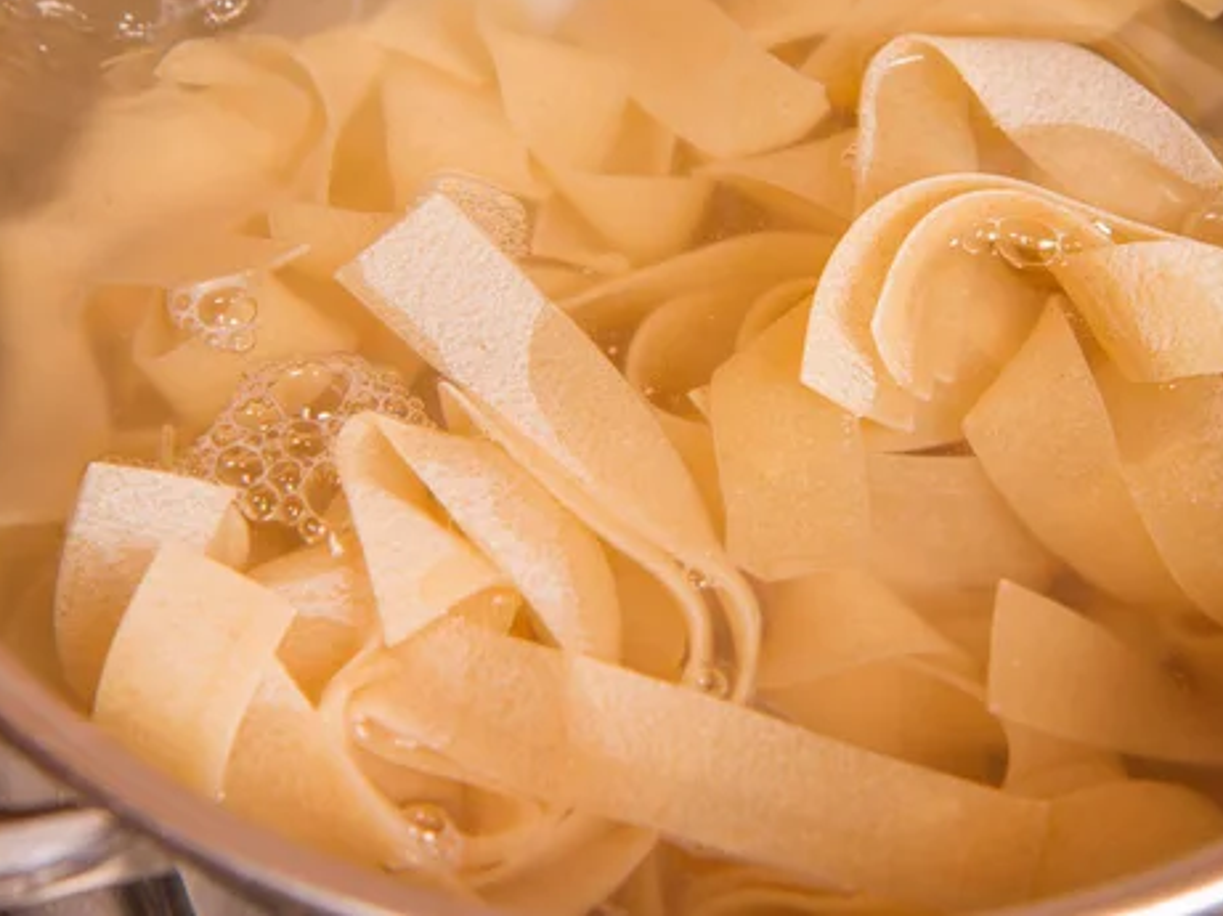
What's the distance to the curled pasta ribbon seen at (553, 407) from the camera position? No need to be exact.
That's 36 cm.
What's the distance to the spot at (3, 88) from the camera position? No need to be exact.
That's 40 cm.
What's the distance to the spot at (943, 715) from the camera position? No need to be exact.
That's 35 cm.
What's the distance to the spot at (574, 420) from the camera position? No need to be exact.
That's 35 cm.
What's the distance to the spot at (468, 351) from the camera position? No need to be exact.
That's 36 cm.
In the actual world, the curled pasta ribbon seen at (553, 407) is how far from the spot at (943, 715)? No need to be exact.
The distance is about 7 cm.
